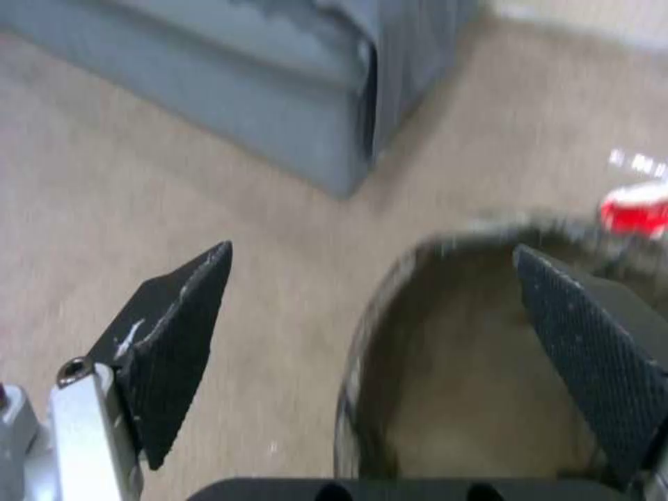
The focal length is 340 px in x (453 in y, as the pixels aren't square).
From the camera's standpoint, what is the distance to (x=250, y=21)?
18.87 inches

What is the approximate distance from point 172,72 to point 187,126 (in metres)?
0.093

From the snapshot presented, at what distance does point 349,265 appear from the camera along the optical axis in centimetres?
55.5

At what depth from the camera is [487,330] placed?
282mm

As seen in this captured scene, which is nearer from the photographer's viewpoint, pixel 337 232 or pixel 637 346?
pixel 637 346

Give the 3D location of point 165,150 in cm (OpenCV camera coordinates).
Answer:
(-35.2, -16.7, 70.8)

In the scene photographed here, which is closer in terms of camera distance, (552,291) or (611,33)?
(552,291)

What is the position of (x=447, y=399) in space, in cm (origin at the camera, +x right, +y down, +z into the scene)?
(10.5, 9.9, 32.1)

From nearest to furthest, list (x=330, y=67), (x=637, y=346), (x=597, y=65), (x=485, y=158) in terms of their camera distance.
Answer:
(x=637, y=346) < (x=330, y=67) < (x=485, y=158) < (x=597, y=65)

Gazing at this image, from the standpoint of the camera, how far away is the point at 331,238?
58.3cm

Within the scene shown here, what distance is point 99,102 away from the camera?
803 mm

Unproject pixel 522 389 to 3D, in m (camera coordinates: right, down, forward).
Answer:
(0.162, 0.085, 0.296)

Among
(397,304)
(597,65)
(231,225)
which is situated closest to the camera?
(397,304)

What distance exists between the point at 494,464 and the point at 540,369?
98 millimetres

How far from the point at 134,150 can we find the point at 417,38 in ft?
1.909

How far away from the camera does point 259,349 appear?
0.481 meters

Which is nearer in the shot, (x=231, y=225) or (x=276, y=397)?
(x=276, y=397)

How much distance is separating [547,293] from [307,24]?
416 mm

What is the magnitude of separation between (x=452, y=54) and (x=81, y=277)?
2.386 feet

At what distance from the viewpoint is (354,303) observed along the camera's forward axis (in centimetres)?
51.8

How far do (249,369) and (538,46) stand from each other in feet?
3.176

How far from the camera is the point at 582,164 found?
669 millimetres

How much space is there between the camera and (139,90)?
0.786 metres
